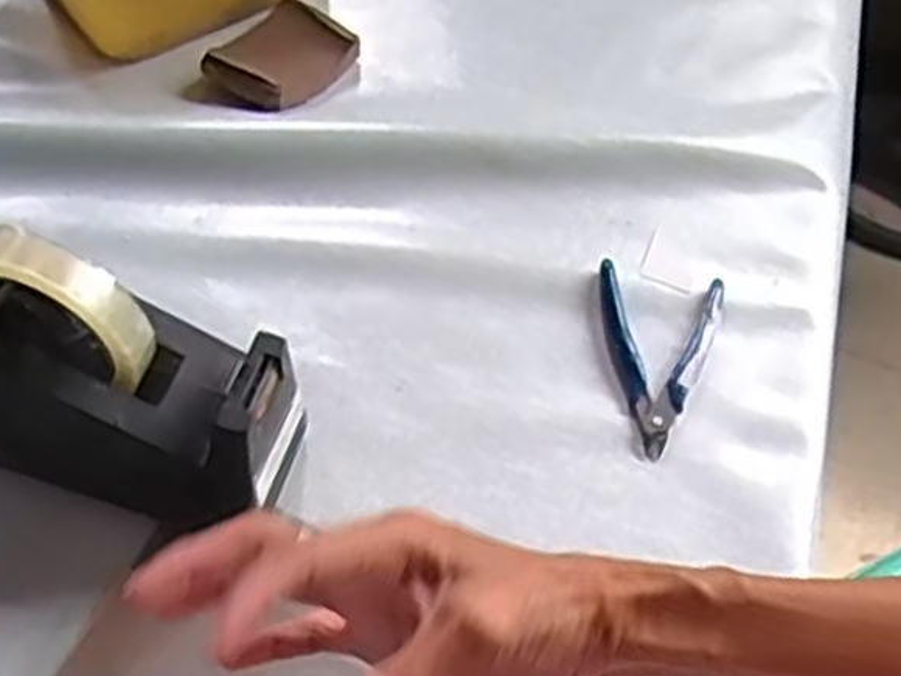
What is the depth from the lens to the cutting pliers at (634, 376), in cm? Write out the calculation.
Edges: (603, 259), (654, 462)
Real span parallel to the image plane ≈ 11.3 cm
Span in pixels = √((654 − 603)² + (462 − 259)²) = 209 px
Focal length ≈ 1120 px
Depth = focal length × real span / span in pixels = 1120 × 11.3 / 209 = 60.6 cm
